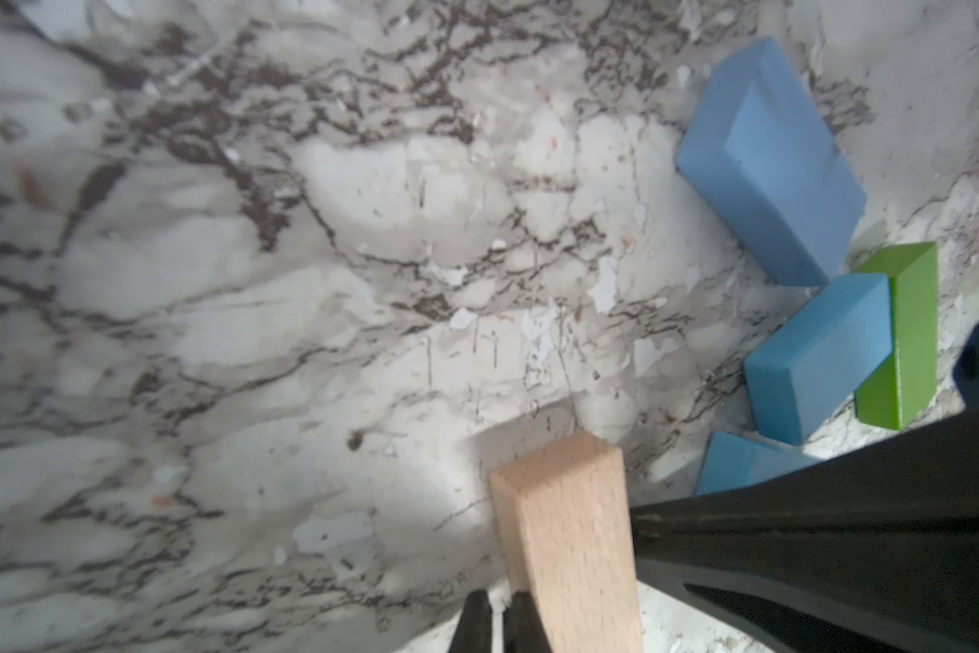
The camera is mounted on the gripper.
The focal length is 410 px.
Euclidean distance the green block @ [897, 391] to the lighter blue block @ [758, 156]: 11.5 cm
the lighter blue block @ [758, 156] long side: 6.5 cm
